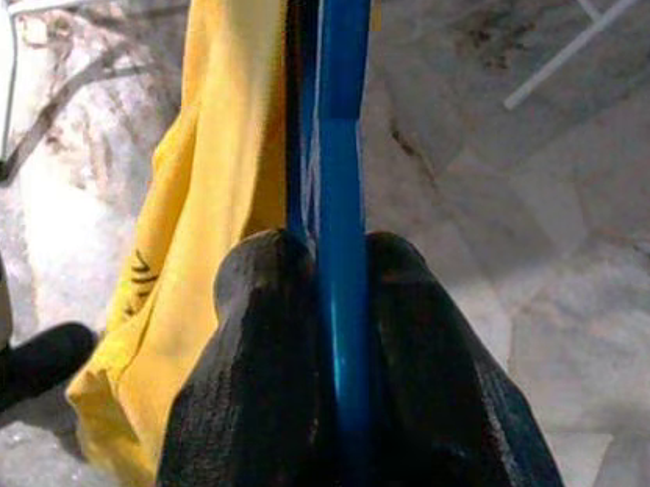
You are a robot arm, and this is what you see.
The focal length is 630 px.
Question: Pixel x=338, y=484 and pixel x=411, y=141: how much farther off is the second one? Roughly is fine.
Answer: 96 cm

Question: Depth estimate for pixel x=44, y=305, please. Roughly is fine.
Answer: 80 cm

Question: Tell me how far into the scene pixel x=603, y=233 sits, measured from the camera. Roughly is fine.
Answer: 99 cm

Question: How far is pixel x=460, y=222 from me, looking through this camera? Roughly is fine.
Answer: 97 cm

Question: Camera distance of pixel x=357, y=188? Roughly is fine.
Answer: 8 cm

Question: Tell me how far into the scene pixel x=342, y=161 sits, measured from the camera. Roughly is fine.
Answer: 8 cm

